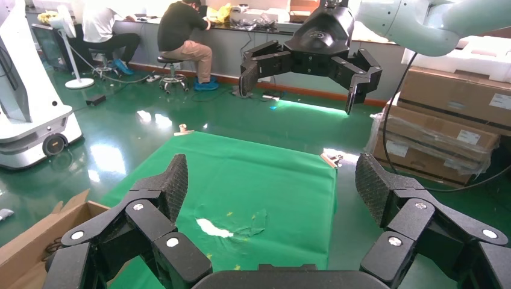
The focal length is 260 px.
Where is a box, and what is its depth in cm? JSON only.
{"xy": [460, 97], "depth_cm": 157.9}
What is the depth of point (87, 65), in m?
3.513
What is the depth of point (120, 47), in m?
3.443
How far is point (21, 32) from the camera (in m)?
1.699
